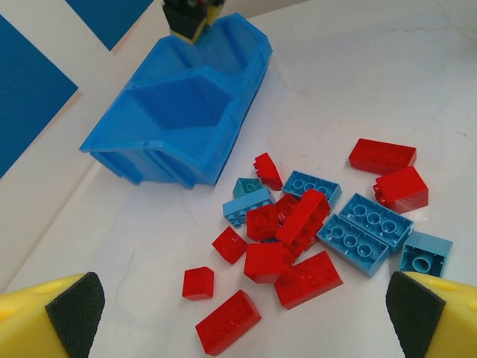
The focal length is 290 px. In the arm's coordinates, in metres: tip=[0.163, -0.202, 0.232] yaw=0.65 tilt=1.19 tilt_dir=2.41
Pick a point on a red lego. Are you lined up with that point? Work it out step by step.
Red lego: pixel (401, 190)
Going straight down, the gripper lands: below the image
Offset right in the image ≈ 0.081 m
Offset up in the image ≈ 0.139 m
Image right, in the arm's axes = (cos(yaw), sin(yaw)) = (cos(0.65), sin(0.65)) = (0.796, 0.605)
Image up, in the arm's axes = (-sin(yaw), cos(yaw)) = (-0.605, 0.796)
Move = offset right * image right + offset up * image up = 0.081 * (0.796, 0.605) + 0.139 * (-0.605, 0.796) = (-0.020, 0.160) m
Goal = tip + move = (0.163, -0.202) + (-0.020, 0.160) = (0.143, -0.042) m
Distance to move = sqrt((-0.020)^2 + 0.160^2) = 0.161 m
Lined up (within 0.02 m)? 0.161 >= 0.02, so no
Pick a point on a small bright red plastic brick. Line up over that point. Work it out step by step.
Small bright red plastic brick: pixel (197, 287)
Going straight down, the gripper lands: below the image
Offset right in the image ≈ -0.155 m
Offset up in the image ≈ 0.087 m
Image right, in the arm's axes = (cos(yaw), sin(yaw)) = (cos(0.65), sin(0.65)) = (0.796, 0.605)
Image up, in the arm's axes = (-sin(yaw), cos(yaw)) = (-0.605, 0.796)
Move = offset right * image right + offset up * image up = -0.155 * (0.796, 0.605) + 0.087 * (-0.605, 0.796) = (-0.176, -0.025) m
Goal = tip + move = (0.163, -0.202) + (-0.176, -0.025) = (-0.013, -0.227) m
Distance to move = sqrt((-0.176)^2 + (-0.025)^2) = 0.178 m
Lined up before moving (within 0.02 m)? 0.178 >= 0.02, so no
